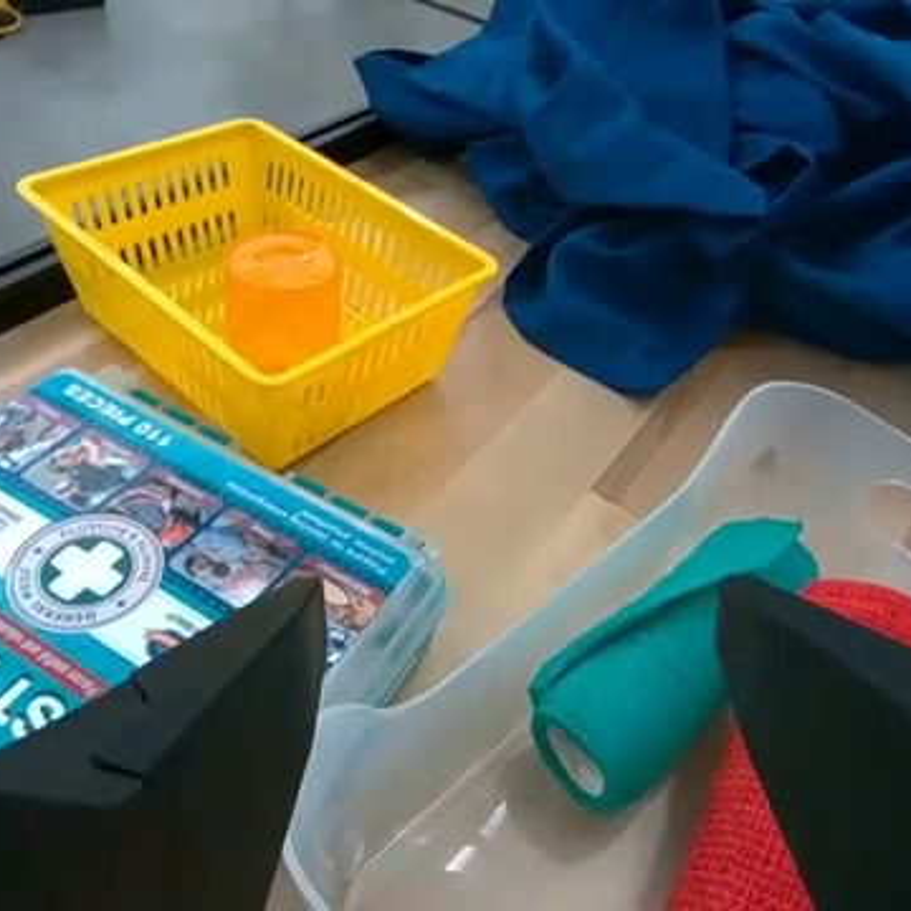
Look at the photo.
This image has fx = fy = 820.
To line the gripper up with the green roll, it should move 35 mm to the right and 70 mm down.
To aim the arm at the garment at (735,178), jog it 113 mm to the right and 51 mm up.
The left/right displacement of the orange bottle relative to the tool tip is 71 mm to the left.
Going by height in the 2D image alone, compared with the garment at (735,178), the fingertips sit lower.
